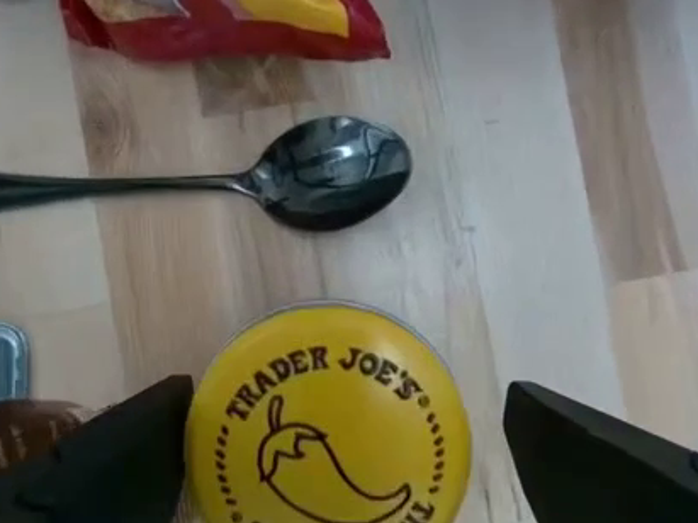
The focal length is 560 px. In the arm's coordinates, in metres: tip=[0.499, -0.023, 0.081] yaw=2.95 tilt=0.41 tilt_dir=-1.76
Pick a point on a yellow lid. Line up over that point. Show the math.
Yellow lid: pixel (328, 430)
Where the gripper would land: (354, 403)
Error right in the image ~ -0.007 m
Error up in the image ~ -0.001 m
Image right, in the arm's axes = (cos(yaw), sin(yaw)) = (cos(2.95), sin(2.95)) = (-0.982, 0.190)
Image up, in the arm's axes = (-sin(yaw), cos(yaw)) = (-0.190, -0.982)
Move = error right * image right + error up * image up = -0.007 * (-0.982, 0.190) + (-0.001) * (-0.190, -0.982) = (0.007, 0.000) m
New position = tip + move = (0.499, -0.023) + (0.007, 0.000) = (0.506, -0.023) m
Distance to move = sqrt(0.007**2 + 0.000**2) = 0.007 m
Lined up already (within 0.02 m)? 0.007 < 0.02, so yes
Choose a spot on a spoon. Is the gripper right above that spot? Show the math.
Spoon: pixel (328, 175)
Where the gripper would land: (354, 403)
Error right in the image ~ -0.003 m
Error up in the image ~ 0.066 m
Image right, in the arm's axes = (cos(yaw), sin(yaw)) = (cos(2.95), sin(2.95)) = (-0.982, 0.190)
Image up, in the arm's axes = (-sin(yaw), cos(yaw)) = (-0.190, -0.982)
Move = error right * image right + error up * image up = -0.003 * (-0.982, 0.190) + 0.066 * (-0.190, -0.982) = (-0.010, -0.065) m
New position = tip + move = (0.499, -0.023) + (-0.010, -0.065) = (0.489, -0.088) m
Distance to move = sqrt((-0.010)**2 + (-0.065)**2) = 0.066 m
Lined up (within 0.02 m)? 0.066 >= 0.02, so no
